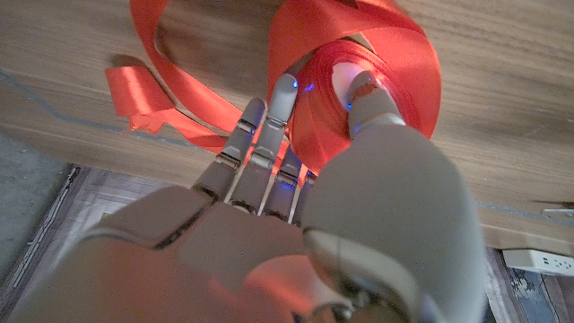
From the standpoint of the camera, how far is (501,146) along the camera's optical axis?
220 millimetres

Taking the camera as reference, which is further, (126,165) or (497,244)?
(497,244)

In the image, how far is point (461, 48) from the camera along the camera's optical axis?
0.139 metres

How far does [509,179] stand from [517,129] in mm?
124

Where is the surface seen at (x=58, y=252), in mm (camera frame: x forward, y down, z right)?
(468, 182, -545)

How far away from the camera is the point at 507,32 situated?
0.127 metres

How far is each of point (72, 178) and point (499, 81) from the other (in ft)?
2.742

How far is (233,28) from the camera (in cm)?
15.2

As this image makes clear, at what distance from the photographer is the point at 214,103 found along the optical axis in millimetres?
226

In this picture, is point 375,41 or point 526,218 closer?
point 375,41

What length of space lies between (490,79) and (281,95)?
0.169 m

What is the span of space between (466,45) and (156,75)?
0.267 metres

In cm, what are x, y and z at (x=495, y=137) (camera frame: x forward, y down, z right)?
(20.9, -3.0, 21.5)

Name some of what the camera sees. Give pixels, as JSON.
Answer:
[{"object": "white power strip", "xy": [538, 261]}]

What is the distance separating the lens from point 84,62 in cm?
20.6

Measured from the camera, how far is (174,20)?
15.3cm

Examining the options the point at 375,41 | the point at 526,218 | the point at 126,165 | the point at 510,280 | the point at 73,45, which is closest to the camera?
the point at 375,41

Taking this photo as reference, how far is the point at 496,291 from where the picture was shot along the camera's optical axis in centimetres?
57.5
